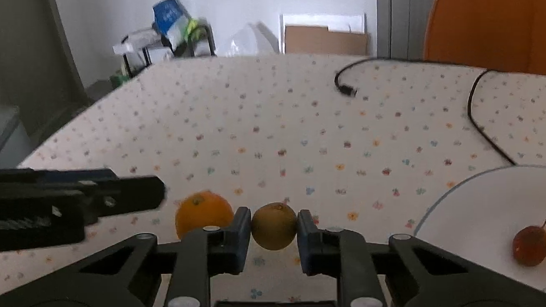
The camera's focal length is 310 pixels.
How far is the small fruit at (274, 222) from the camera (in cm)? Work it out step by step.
Physical size: about 2.1 cm
Endpoints: (274, 203), (274, 250)
Size in pixels = 250 - 203 = 47 px
Depth = focal length * physical size / size in pixels = 310 * 2.1 / 47 = 13.9 cm
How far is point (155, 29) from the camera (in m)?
1.815
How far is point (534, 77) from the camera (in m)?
0.331
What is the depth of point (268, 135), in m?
0.297
